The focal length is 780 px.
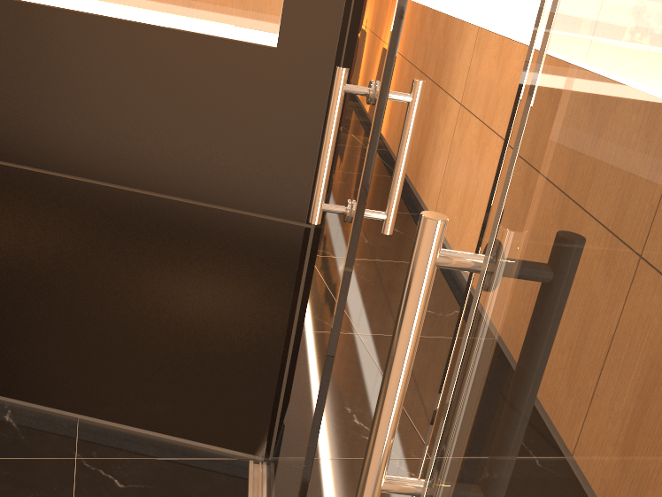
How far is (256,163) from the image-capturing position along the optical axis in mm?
2411

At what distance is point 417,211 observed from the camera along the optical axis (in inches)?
241

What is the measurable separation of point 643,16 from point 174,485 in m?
2.46

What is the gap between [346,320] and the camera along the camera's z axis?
4060 millimetres

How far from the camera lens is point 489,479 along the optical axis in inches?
22.5

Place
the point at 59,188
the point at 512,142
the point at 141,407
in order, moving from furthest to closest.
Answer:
1. the point at 141,407
2. the point at 59,188
3. the point at 512,142

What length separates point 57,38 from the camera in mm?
2345

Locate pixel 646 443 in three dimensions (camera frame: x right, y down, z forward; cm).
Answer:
(15, 9, 38)

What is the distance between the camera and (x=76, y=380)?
2.74 meters

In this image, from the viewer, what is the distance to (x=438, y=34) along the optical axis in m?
6.28

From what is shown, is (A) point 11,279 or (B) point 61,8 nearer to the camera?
(B) point 61,8

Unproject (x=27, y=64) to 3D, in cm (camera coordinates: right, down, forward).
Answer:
(-94, -57, 238)

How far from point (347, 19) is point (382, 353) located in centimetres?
203

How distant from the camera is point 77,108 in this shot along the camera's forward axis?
2.41m

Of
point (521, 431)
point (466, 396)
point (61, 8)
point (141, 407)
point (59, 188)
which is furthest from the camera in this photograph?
point (141, 407)

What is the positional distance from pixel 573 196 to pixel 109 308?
233 cm

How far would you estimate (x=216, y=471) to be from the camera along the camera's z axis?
2.72 m

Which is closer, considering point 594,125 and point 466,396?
point 594,125

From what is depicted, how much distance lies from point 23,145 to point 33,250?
14.0 inches

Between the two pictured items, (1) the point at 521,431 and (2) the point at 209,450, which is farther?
(2) the point at 209,450

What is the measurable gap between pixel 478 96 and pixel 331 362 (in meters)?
3.68

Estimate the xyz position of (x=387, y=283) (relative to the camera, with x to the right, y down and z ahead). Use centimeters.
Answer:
(33, 21, 462)

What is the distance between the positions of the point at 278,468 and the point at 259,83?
1.12 meters
